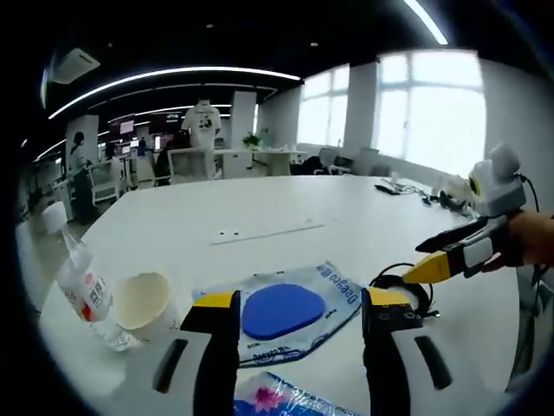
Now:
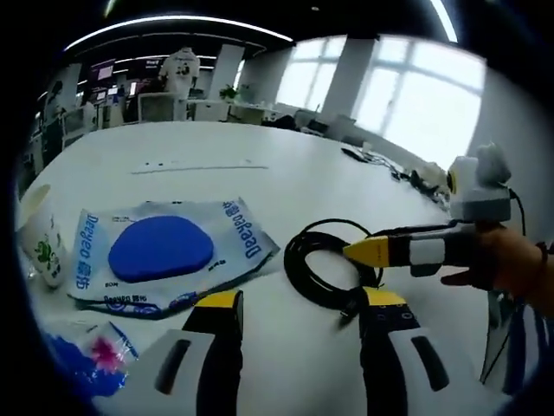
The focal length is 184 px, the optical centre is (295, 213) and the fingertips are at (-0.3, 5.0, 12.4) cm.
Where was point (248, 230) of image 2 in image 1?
[345, 285]
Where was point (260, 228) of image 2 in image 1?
[353, 282]
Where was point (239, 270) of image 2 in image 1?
[348, 313]
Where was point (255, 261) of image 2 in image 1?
[356, 305]
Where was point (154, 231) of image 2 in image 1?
[272, 298]
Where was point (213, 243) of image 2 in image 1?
[322, 298]
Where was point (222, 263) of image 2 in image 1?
[335, 311]
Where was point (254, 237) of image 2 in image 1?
[350, 289]
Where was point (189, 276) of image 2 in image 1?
[313, 325]
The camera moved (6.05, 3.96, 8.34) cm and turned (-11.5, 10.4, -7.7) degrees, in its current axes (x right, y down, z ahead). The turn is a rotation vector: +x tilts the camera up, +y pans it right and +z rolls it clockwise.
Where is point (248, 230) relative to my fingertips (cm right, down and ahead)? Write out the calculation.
Match in image 1: (345, 285)
Lens distortion: too large to triangulate
Depth ~ 17.9 cm
Right of the camera = (x - centre x) * depth / focal length = (248 - 295) * 17.9 / 184 = -4.6 cm
Down from the camera = (y - centre y) * depth / focal length = (230 - 213) * 17.9 / 184 = 1.7 cm
Offset = (right, down, depth) - fingertips = (-4.6, 1.7, 17.9) - (-0.3, 5.0, 12.4) = (-4.3, -3.3, 5.5) cm
Is that point where the fingertips would close? no
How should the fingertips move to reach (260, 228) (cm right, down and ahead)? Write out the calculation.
Match in image 1: (353, 282)
Lens distortion: too large to triangulate
Depth ~ 18.0 cm
Right of the camera = (x - centre x) * depth / focal length = (260 - 295) * 18.0 / 184 = -3.4 cm
Down from the camera = (y - centre y) * depth / focal length = (228 - 213) * 18.0 / 184 = 1.5 cm
Offset = (right, down, depth) - fingertips = (-3.4, 1.5, 18.0) - (-0.3, 5.0, 12.4) = (-3.1, -3.5, 5.6) cm
Is that point where the fingertips would close? no
